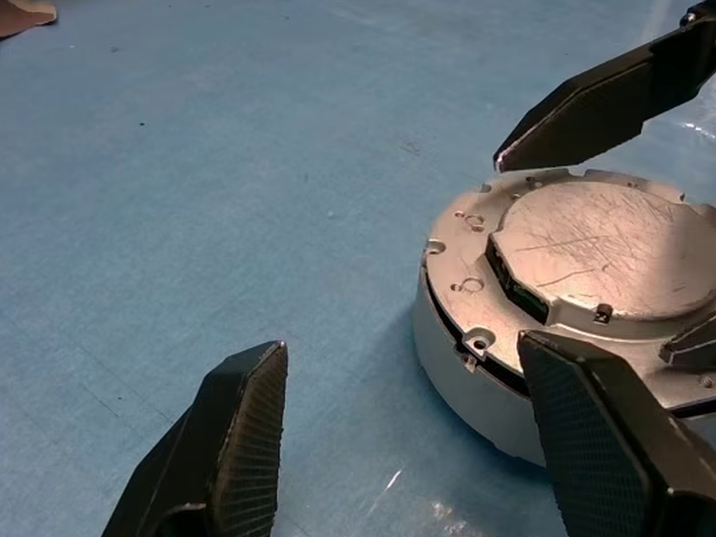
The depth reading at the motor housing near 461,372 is 12.6 cm.
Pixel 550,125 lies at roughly 14.7 cm from the camera.
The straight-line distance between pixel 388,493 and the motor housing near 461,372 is 3.6 cm.
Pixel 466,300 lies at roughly 12.9 cm from the camera.
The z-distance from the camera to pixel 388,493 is 13.1 cm.
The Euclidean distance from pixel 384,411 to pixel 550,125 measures 9.3 cm.
